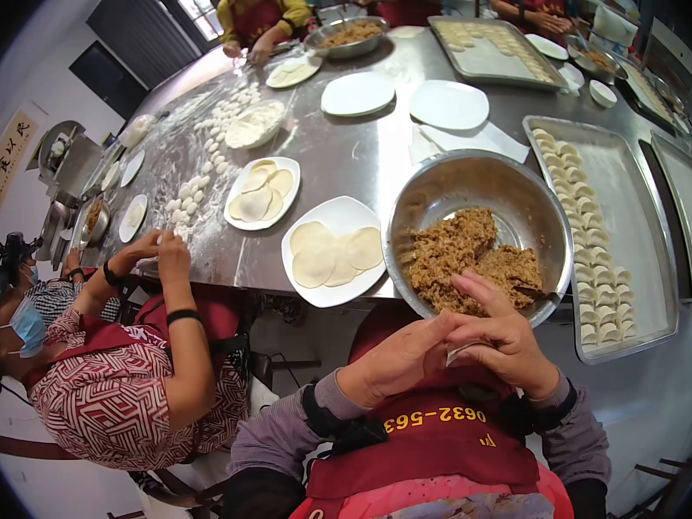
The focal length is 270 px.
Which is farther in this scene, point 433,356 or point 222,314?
point 222,314

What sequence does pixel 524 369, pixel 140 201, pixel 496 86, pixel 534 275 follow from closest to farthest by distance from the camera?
pixel 524 369 → pixel 534 275 → pixel 496 86 → pixel 140 201

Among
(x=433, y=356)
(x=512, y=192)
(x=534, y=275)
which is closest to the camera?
(x=433, y=356)

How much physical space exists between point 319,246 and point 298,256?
0.132 ft

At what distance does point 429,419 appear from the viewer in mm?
292

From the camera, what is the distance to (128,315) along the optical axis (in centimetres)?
80.1

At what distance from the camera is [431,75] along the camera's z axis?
1.806ft

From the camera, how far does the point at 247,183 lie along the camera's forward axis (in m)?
0.534

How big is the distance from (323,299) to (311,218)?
149 millimetres

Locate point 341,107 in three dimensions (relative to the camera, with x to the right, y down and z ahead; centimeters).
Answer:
(-1.3, -36.3, 55.8)

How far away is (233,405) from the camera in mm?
478

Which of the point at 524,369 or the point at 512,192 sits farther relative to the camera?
the point at 512,192

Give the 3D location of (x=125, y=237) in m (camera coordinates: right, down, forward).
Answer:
(-0.739, -0.081, 0.655)

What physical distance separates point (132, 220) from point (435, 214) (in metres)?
0.899

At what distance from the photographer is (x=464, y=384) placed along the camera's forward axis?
0.338 meters

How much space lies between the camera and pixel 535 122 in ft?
1.289

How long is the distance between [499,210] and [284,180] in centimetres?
41.8

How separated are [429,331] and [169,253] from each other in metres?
0.481

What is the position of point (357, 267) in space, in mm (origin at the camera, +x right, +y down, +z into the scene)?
(19, 13, 429)

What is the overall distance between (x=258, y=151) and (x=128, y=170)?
75.6 centimetres

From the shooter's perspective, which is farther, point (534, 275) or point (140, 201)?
point (140, 201)

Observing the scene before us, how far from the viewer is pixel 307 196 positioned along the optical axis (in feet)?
1.708

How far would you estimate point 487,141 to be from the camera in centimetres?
44.8
